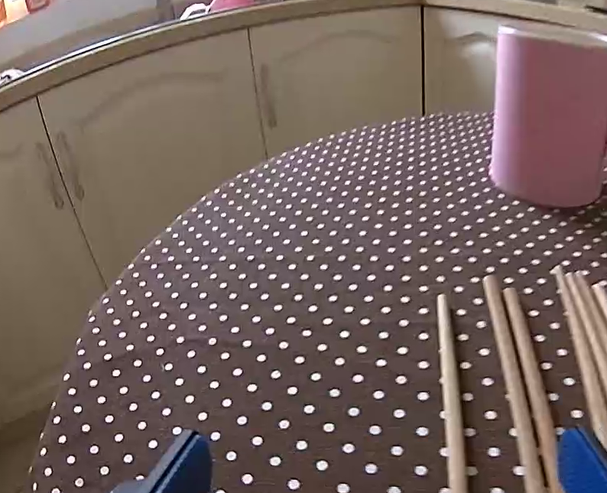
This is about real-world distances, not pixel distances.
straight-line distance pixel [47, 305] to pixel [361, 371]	95.6 cm
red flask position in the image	red flask not visible
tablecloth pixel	[303, 329]
